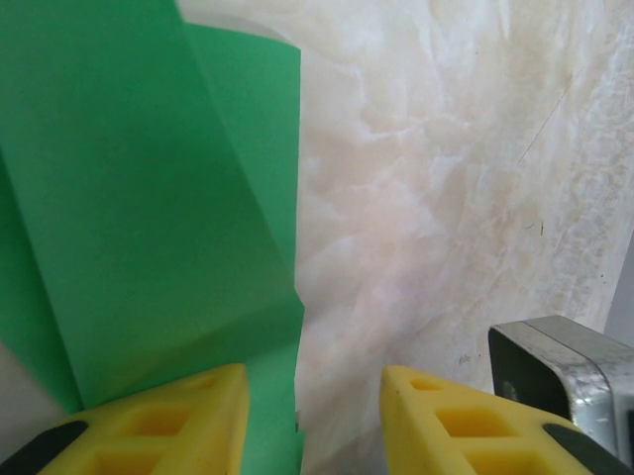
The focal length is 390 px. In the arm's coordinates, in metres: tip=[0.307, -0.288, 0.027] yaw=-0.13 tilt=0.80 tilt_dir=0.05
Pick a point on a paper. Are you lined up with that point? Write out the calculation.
Paper: pixel (163, 264)
Spot straight below the gripper: (288, 365)
Gap right in the image ≈ -0.029 m
Gap up in the image ≈ 0.037 m
Image right, in the arm's axes = (cos(yaw), sin(yaw)) = (cos(-0.13), sin(-0.13)) = (0.992, -0.130)
Image up, in the arm's axes = (-sin(yaw), cos(yaw)) = (0.130, 0.992)
Move = gap right * image right + gap up * image up = -0.029 * (0.992, -0.130) + 0.037 * (0.130, 0.992) = (-0.024, 0.040) m
Target = tip + move = (0.307, -0.288) + (-0.024, 0.040) = (0.283, -0.248) m
Distance to move = sqrt((-0.024)^2 + 0.040^2) = 0.047 m
Lined up (within 0.02 m)? 0.047 >= 0.02, so no
